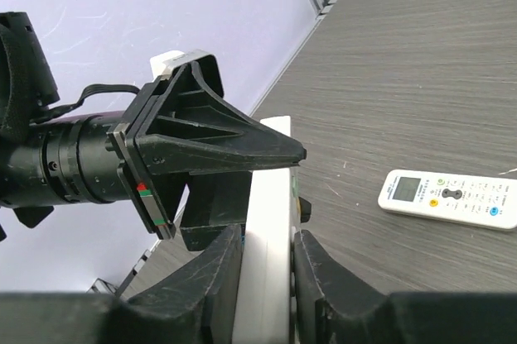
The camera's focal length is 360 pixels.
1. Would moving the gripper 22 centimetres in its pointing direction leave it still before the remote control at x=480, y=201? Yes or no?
no
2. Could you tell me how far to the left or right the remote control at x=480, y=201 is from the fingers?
19.2 centimetres to the right
